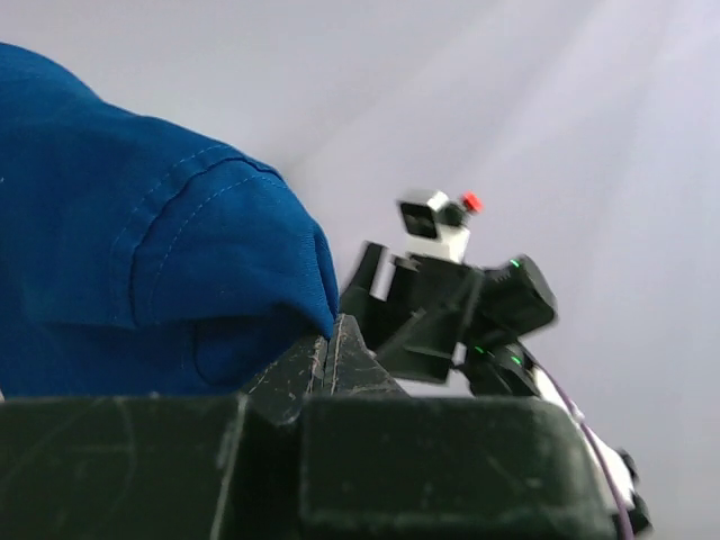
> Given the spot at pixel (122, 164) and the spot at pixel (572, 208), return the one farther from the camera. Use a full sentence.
Of the two, the spot at pixel (122, 164) and the spot at pixel (572, 208), the farther is the spot at pixel (572, 208).
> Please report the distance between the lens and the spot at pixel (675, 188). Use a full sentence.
The spot at pixel (675, 188) appears at a camera distance of 717 mm.
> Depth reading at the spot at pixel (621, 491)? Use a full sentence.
The z-distance from the camera to the spot at pixel (621, 491) is 488 mm.
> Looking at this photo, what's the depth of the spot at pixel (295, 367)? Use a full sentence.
The distance from the camera to the spot at pixel (295, 367) is 96 mm.
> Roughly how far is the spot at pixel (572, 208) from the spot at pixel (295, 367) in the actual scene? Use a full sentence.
The spot at pixel (572, 208) and the spot at pixel (295, 367) sit about 826 mm from each other.
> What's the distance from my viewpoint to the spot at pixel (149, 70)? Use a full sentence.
From the viewpoint of this photo, the spot at pixel (149, 70) is 602 mm away.
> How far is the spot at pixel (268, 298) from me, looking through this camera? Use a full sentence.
The range from the camera to the spot at pixel (268, 298) is 115 mm.
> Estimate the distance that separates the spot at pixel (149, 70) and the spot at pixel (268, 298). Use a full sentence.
The distance of the spot at pixel (149, 70) from the spot at pixel (268, 298) is about 621 mm.
